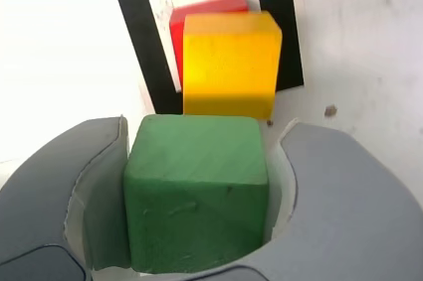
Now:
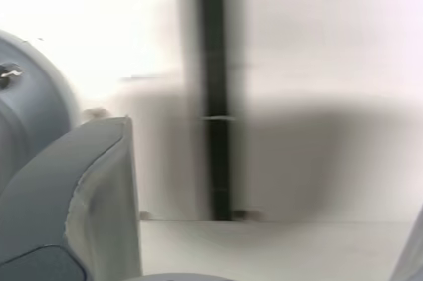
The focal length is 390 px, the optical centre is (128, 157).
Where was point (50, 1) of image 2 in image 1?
out of view
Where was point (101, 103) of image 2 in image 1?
out of view
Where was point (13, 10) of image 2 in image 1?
out of view
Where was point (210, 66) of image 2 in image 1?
out of view
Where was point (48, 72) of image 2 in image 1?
out of view
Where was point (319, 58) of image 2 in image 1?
out of view
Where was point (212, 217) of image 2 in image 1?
out of view
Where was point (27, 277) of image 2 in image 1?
on the gripper
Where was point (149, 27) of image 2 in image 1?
out of view
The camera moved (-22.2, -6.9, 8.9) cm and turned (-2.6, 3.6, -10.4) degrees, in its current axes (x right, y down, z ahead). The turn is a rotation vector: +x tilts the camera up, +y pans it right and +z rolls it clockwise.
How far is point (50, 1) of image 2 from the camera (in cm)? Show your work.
In image 1: out of view, so can't triangulate
Depth ~ 17.8 cm
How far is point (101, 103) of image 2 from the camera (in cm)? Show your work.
In image 1: out of view, so can't triangulate
Depth ~ 20.1 cm
